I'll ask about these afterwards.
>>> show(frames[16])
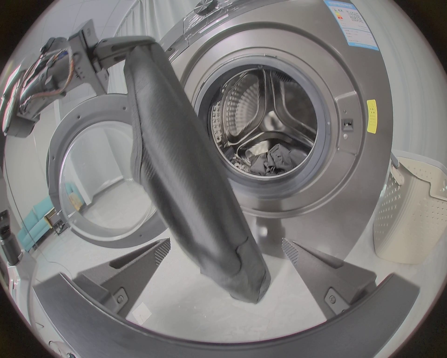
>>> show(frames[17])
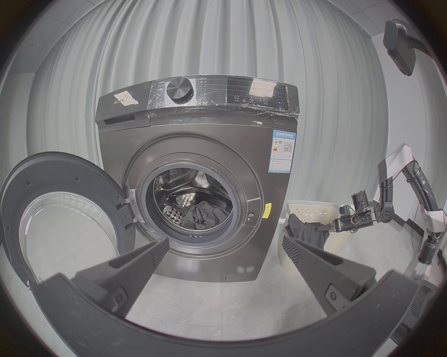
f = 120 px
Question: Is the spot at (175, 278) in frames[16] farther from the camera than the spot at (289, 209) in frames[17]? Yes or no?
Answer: no

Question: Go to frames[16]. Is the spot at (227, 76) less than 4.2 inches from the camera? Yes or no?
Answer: no

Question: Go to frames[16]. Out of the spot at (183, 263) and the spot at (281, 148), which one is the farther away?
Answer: the spot at (183, 263)

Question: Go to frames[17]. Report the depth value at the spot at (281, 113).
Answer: 9.9 inches

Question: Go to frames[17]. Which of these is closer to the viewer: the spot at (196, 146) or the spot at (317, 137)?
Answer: the spot at (196, 146)

